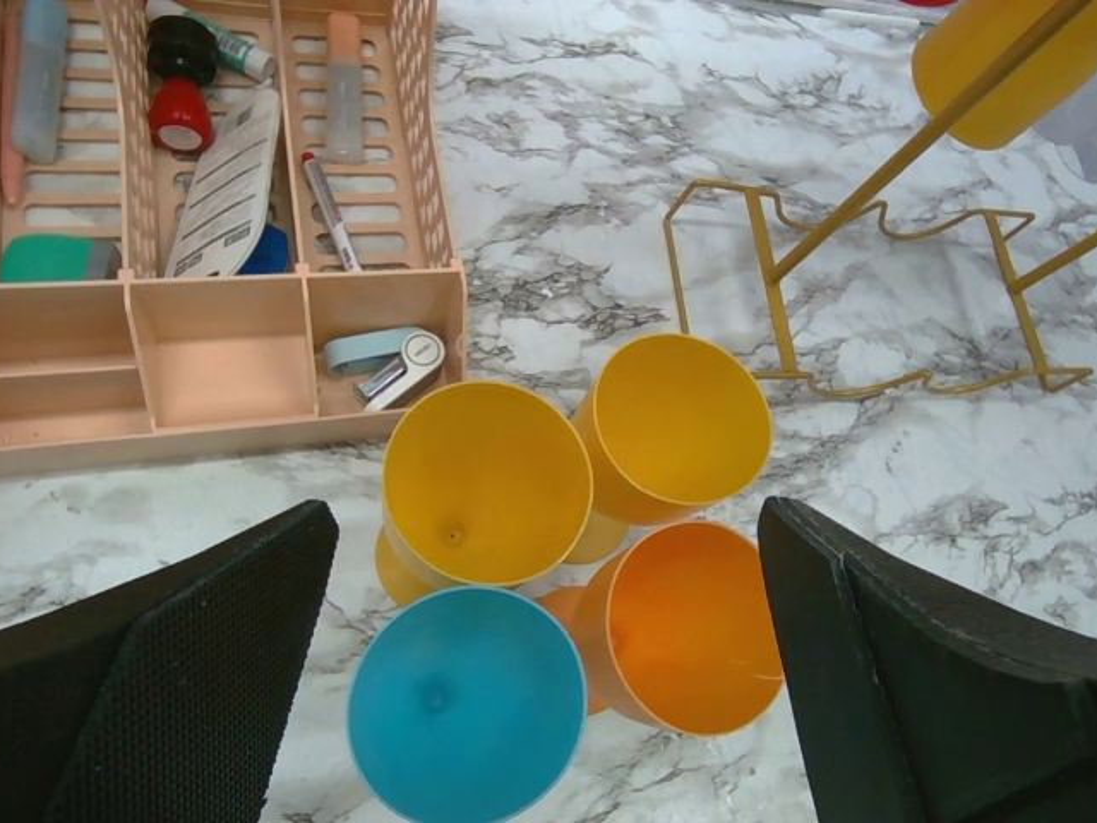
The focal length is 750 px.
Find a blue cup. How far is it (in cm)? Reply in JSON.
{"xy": [465, 703], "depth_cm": 35.0}
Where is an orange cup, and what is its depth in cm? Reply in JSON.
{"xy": [688, 626], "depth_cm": 36.3}
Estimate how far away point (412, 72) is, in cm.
48.4
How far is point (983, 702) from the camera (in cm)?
6.9
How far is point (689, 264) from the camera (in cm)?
56.7
